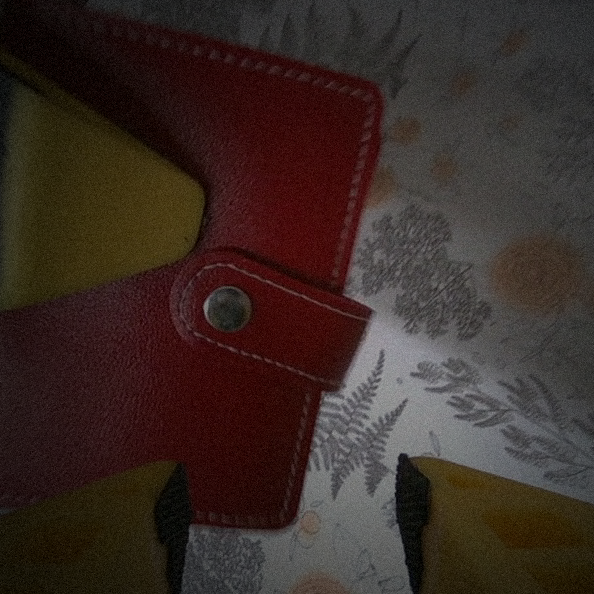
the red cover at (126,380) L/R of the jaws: left
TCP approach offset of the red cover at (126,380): 2 cm
